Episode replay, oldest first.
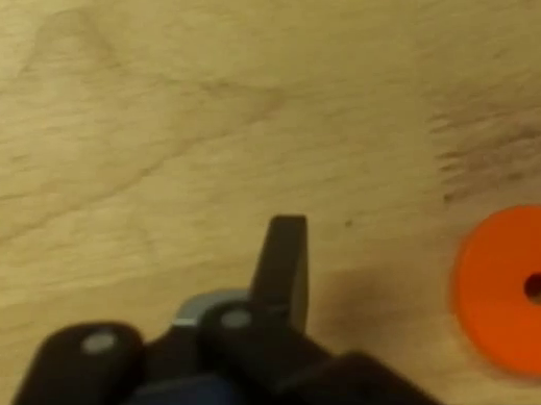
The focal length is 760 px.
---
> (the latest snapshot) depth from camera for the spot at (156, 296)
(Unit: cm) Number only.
18.4
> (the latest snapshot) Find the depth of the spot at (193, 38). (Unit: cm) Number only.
19.3
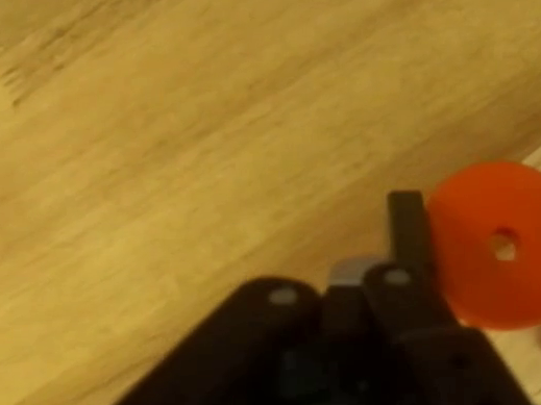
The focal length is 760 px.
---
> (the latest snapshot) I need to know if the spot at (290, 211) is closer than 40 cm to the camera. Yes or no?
Yes
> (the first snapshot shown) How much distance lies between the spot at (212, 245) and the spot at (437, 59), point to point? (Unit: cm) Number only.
7.1
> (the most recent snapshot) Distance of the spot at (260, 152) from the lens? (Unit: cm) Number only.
22.5
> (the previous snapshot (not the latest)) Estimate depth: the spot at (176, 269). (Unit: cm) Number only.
18.4
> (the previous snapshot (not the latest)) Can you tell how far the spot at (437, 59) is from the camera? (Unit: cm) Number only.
18.4
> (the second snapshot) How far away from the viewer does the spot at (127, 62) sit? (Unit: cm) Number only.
23.9
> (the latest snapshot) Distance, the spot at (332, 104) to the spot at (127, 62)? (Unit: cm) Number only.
6.5
